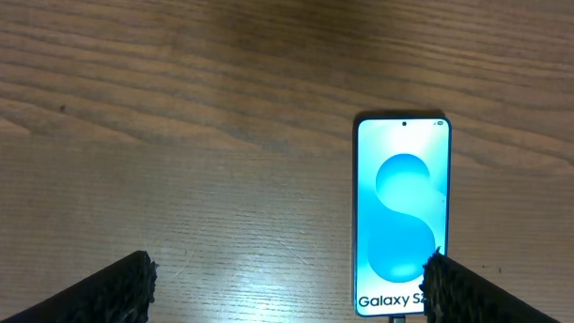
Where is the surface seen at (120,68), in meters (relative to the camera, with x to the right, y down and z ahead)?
(-0.116, -0.066, 0.214)

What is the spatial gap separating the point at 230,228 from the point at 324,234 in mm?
72

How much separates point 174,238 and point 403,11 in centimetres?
24.2

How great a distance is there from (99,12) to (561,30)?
35.1cm

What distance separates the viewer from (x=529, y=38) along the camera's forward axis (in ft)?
0.782

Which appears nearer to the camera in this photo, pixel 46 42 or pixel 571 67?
pixel 46 42

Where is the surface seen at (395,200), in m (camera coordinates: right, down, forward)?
(0.083, 0.030, 0.231)

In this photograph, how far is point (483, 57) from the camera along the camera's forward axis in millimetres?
237

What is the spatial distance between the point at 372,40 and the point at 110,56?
0.189 meters

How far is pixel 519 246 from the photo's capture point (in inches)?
9.98

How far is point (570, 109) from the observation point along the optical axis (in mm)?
247

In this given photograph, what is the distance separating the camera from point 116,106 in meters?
0.216

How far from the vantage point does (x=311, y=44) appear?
22.4 cm

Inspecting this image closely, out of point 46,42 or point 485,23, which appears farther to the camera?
point 485,23

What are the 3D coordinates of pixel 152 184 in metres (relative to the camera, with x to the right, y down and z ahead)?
(-0.098, 0.017, 0.223)

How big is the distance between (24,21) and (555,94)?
0.401m

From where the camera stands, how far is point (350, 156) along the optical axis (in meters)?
0.234

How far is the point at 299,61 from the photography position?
224 mm

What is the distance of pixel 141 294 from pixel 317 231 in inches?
6.42

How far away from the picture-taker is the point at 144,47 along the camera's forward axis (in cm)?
21.4
